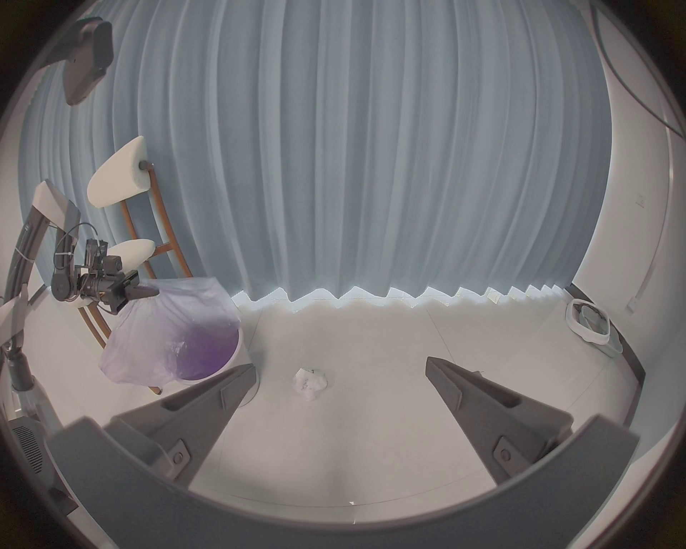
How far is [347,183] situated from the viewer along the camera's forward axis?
577 millimetres

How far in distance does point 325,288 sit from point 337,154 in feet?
1.863

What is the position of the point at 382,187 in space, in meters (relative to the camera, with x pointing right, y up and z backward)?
(0.148, 0.315, -0.628)

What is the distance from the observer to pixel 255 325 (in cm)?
74.5

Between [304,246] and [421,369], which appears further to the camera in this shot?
[304,246]

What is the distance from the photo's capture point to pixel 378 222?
27.70 inches

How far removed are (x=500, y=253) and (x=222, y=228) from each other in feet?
4.181

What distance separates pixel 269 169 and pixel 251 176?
0.337ft

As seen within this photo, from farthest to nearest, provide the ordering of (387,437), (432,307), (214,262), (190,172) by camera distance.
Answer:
(432,307), (214,262), (190,172), (387,437)

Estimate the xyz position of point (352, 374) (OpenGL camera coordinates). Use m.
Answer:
(0.037, -0.335, -0.577)

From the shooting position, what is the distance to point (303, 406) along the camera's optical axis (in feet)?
1.581

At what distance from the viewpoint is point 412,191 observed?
0.623 metres

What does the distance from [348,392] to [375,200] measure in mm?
674

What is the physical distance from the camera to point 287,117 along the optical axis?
468 millimetres

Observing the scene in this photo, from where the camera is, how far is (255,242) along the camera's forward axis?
70.6 cm

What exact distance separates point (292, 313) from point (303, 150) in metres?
0.656

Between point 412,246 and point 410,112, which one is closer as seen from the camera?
point 410,112

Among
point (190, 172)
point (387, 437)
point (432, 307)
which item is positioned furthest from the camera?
point (432, 307)

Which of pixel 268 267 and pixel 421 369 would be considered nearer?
pixel 421 369

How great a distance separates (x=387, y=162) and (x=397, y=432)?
0.848 meters

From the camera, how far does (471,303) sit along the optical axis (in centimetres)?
83.8

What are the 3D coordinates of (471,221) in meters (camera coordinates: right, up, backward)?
(0.555, 0.223, -0.674)

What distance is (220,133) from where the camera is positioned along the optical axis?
1.449ft
